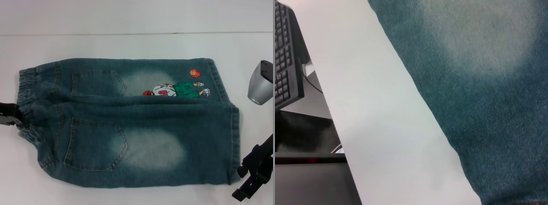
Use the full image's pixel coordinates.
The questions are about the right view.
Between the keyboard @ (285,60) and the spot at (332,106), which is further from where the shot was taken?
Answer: The farther one is the keyboard @ (285,60).
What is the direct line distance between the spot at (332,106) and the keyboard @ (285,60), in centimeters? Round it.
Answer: Around 40 centimeters, point to point.
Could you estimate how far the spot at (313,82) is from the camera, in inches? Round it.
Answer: About 25 inches.
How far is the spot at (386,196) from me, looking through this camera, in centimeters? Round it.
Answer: 26 centimeters.
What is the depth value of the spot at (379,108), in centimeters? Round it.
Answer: Around 27 centimeters.
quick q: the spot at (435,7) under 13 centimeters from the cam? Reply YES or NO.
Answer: NO.
